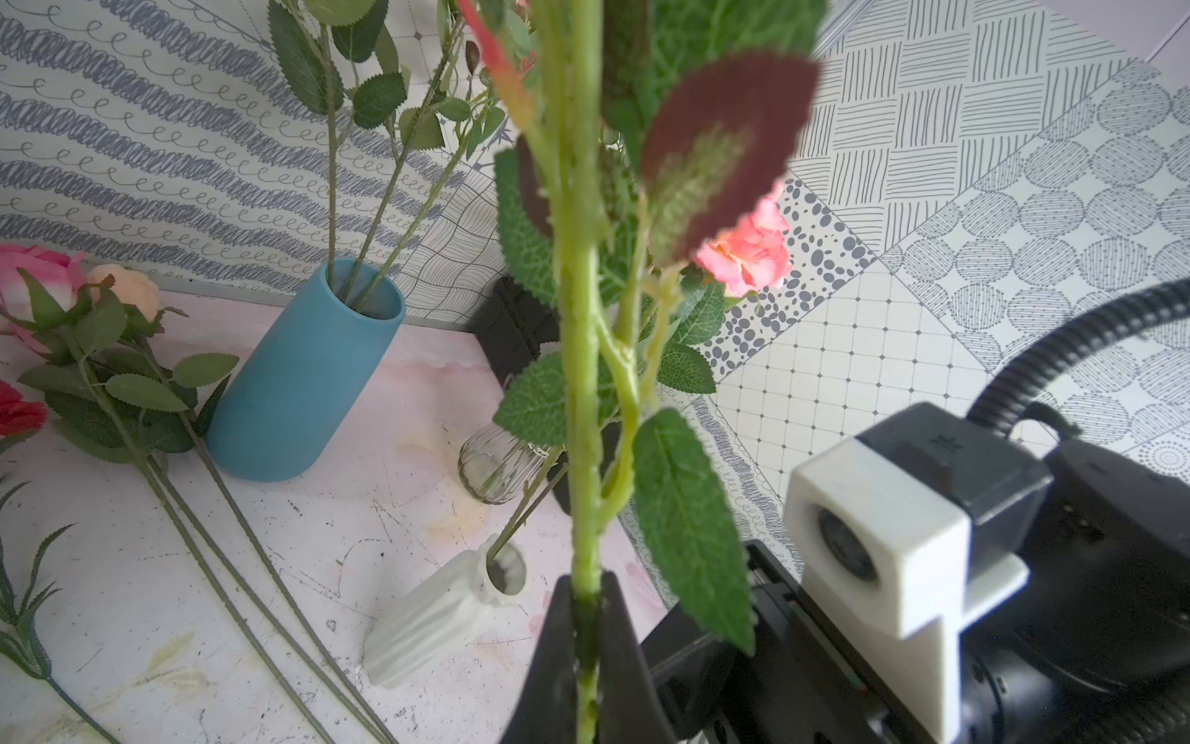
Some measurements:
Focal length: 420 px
Query: If you pan a magnifier upward starting at the photo's bottom edge, which of the blue vase at column 295, row 389 or the white vase at column 440, row 618 does it pass over first? Format: JSON
Result: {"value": "the white vase"}
Query: Within the frame, could more equal-width items be lined up side by side to the right of the blue vase at column 295, row 389 than to its left? Format: JSON
Result: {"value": "yes"}
